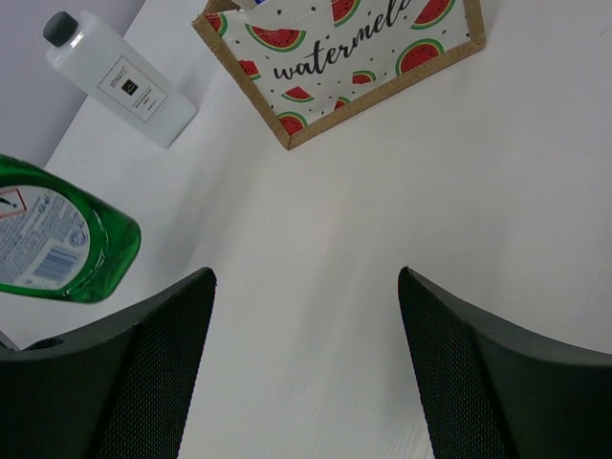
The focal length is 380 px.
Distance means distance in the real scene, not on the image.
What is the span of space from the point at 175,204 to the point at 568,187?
1.337 ft

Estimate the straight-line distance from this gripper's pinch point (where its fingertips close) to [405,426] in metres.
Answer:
0.179

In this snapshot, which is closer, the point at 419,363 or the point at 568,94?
the point at 419,363

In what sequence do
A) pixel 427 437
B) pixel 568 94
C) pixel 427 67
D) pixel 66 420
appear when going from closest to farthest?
1. pixel 66 420
2. pixel 427 437
3. pixel 568 94
4. pixel 427 67

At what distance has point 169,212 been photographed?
1.523ft

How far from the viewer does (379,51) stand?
341 millimetres

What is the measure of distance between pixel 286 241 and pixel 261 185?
0.262 ft

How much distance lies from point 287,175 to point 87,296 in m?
0.218

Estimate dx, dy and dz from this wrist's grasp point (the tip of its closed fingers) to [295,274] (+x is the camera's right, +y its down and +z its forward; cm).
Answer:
(-1.3, 2.3, 20.1)

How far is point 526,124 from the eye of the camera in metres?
0.310

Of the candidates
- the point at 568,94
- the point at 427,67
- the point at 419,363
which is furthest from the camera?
the point at 427,67

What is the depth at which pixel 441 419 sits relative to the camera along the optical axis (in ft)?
0.345

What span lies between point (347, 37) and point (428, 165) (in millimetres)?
131

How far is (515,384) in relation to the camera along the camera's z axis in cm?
6.8

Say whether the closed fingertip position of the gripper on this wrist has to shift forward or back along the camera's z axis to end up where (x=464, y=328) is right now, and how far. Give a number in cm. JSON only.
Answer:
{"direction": "back", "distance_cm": 6.0}

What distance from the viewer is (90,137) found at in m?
0.634

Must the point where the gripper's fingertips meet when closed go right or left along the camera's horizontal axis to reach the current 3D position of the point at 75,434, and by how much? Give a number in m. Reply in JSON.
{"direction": "left", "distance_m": 0.040}

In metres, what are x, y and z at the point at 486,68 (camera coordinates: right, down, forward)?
(0.165, -0.154, 0.349)

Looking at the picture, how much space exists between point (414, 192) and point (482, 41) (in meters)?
0.166

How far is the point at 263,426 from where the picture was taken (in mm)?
307

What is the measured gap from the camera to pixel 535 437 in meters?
0.066

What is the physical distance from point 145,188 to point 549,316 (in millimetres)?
476

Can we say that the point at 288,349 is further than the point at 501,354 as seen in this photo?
Yes

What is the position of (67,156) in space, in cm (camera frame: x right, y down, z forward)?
(-42.4, -13.2, 64.6)

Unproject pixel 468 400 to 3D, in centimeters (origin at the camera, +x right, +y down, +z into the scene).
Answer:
(3.7, 4.0, 8.7)

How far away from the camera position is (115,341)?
3.03 inches

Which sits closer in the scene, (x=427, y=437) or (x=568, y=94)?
(x=427, y=437)
